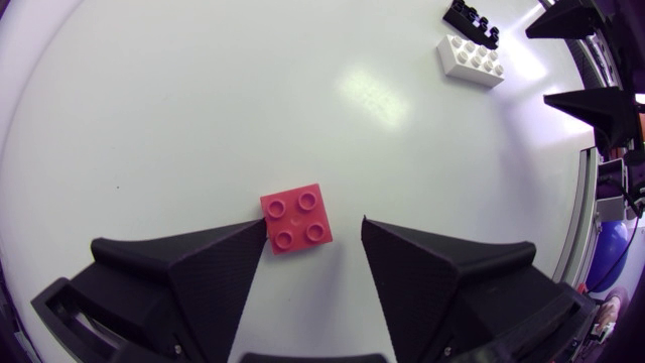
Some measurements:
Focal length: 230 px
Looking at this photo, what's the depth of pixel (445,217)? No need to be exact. about 14 centimeters
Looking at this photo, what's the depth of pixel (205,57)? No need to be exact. about 15 centimeters
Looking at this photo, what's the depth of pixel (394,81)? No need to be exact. about 15 centimeters
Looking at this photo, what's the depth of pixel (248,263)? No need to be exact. about 10 centimeters
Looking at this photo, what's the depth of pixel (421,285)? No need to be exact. about 6 centimeters
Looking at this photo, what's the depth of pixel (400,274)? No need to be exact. about 8 centimeters
